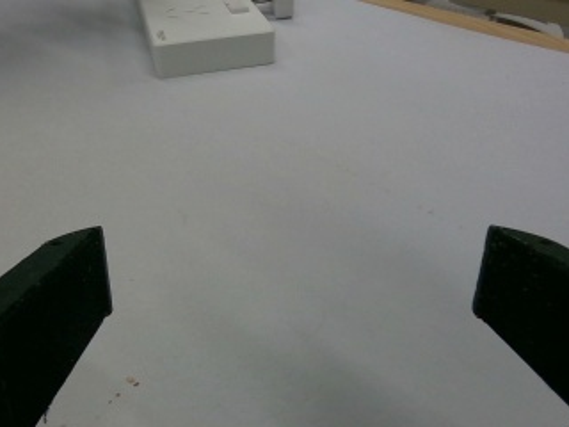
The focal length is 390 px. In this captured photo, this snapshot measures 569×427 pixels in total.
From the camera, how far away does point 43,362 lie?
6.4 cm

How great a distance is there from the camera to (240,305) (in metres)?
0.15

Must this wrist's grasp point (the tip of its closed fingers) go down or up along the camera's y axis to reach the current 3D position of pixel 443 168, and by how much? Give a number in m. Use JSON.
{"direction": "up", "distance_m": 0.031}

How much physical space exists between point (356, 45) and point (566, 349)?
288 millimetres

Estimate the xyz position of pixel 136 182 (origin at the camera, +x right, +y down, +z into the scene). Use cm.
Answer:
(-7.7, -1.6, 19.4)

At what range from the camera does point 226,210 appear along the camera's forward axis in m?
0.18

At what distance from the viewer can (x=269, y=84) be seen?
0.27 meters

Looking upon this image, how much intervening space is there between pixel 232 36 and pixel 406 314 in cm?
20.9

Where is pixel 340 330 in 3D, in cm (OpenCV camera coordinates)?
(2.1, 4.4, 14.8)

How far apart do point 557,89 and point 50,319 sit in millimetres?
332

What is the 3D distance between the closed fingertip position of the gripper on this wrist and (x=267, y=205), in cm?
7.8

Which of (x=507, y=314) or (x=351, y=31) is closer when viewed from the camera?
(x=507, y=314)

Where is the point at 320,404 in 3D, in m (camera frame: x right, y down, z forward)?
(0.012, 0.063, 0.129)

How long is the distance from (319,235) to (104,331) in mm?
98

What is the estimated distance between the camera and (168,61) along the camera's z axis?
0.26 meters

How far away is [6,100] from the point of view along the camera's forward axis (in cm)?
23.7

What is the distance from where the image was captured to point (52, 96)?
0.798ft

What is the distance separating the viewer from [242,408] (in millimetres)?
126

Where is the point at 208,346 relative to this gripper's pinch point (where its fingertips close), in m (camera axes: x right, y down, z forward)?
(-0.028, 0.042, 0.027)

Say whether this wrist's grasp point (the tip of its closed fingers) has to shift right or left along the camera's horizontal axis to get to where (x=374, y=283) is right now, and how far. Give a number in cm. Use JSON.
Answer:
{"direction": "right", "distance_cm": 3.6}

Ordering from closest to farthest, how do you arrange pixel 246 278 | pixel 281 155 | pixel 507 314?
1. pixel 507 314
2. pixel 246 278
3. pixel 281 155

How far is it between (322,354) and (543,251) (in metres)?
0.08

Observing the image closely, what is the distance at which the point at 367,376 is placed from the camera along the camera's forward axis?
0.14 meters

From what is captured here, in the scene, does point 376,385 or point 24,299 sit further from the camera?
point 376,385

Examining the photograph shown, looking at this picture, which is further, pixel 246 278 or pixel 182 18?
pixel 182 18

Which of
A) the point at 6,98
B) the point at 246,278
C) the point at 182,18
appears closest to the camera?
the point at 246,278

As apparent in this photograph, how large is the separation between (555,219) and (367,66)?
0.16 meters
